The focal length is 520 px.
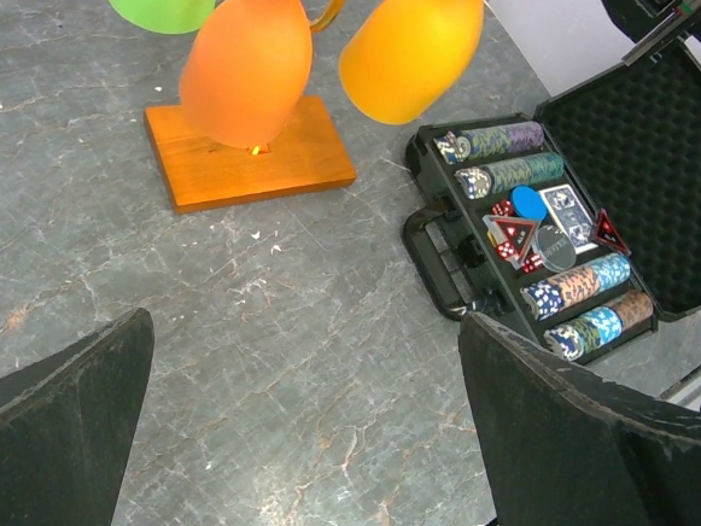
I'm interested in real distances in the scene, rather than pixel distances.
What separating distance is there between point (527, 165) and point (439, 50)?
0.365m

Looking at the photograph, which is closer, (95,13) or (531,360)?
(531,360)

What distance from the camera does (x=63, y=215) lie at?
46.0 centimetres

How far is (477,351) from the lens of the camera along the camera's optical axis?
0.438ft

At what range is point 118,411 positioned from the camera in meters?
0.117

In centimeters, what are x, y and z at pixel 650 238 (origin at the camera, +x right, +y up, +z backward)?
(38.8, 3.2, -69.9)

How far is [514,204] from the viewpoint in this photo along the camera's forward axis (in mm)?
640

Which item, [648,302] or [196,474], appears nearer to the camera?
[196,474]

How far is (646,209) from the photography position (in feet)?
2.315

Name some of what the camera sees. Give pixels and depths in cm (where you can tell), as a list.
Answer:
- open black case [700,209]: 69.0 cm
- orange wine glass [247,69]

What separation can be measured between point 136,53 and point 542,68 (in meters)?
0.681

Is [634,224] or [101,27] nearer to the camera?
[101,27]

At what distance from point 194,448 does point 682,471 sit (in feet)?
1.386

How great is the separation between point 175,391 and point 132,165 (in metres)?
0.231

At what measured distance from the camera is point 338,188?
1.999ft

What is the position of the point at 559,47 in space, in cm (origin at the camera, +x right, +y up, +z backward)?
(35.0, 36.3, -89.6)

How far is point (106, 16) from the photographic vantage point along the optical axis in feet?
1.886

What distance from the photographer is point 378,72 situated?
0.366 m
